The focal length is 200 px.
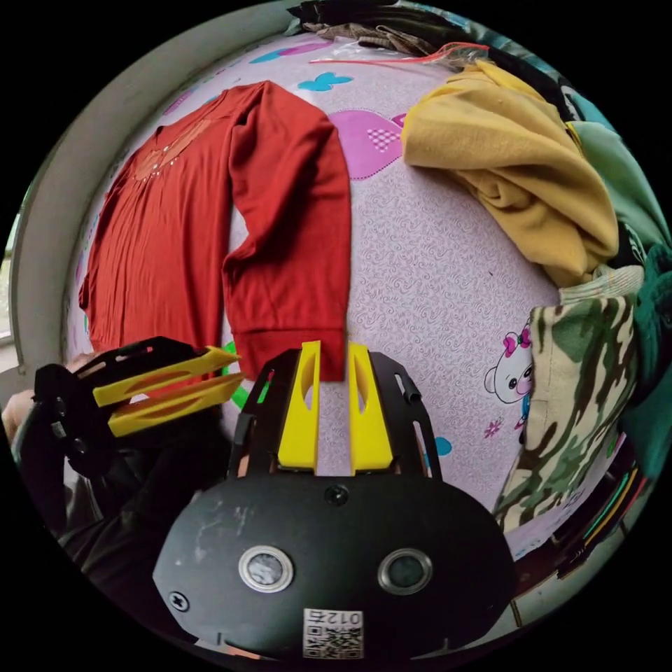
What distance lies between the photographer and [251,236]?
6.13 inches

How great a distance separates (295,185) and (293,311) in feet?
0.392

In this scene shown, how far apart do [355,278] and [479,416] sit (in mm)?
181

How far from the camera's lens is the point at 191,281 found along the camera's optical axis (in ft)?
0.590

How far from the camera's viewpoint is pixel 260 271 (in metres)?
0.164

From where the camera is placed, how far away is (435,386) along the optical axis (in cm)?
16.1

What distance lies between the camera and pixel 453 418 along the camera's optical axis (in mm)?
163

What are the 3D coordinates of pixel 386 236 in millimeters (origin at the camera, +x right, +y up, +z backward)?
(42, 91, -153)

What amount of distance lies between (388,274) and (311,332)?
8.2 centimetres

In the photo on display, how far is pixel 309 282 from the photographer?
0.530 ft

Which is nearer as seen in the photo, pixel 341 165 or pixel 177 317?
pixel 341 165

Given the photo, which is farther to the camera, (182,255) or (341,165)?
(182,255)

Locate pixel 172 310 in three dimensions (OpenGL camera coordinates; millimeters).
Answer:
(-199, 38, -187)

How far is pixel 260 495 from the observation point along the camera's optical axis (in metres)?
0.042

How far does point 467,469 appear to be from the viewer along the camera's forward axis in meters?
0.167

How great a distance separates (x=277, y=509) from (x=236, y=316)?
163mm

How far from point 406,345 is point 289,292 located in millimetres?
110

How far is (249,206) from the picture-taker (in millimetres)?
162

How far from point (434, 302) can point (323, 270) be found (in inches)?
3.89

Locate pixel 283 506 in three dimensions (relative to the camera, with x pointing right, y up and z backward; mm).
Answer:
(-14, -43, -40)
